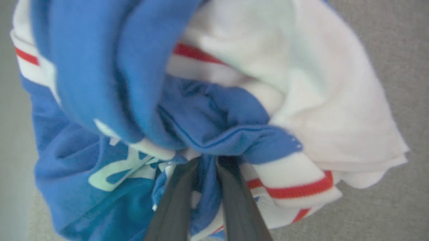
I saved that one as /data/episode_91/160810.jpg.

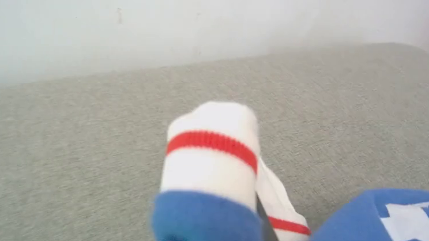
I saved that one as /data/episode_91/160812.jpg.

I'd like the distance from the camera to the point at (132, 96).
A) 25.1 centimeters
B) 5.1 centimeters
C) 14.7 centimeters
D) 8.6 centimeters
A

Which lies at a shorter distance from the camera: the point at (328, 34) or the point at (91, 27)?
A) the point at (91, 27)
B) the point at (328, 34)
A

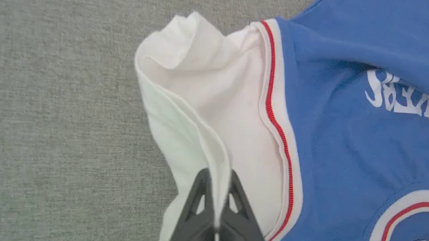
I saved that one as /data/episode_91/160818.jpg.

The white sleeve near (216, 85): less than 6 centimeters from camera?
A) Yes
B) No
B

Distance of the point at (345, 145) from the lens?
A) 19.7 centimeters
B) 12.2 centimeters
A

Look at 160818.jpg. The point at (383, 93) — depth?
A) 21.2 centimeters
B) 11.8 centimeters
A

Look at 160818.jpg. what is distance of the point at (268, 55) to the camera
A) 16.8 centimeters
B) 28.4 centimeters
A

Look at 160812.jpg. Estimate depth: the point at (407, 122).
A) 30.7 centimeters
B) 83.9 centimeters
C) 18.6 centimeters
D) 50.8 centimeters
A

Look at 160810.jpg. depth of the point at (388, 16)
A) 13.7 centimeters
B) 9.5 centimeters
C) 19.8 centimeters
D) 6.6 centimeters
A

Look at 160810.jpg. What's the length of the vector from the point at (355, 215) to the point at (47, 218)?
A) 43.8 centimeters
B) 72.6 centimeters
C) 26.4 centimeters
C

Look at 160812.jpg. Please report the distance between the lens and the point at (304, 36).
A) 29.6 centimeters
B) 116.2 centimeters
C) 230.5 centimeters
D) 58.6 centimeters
D

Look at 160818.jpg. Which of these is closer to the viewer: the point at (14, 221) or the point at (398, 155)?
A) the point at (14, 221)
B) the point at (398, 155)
A

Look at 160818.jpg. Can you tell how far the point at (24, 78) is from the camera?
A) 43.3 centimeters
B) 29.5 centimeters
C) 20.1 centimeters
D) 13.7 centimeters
D

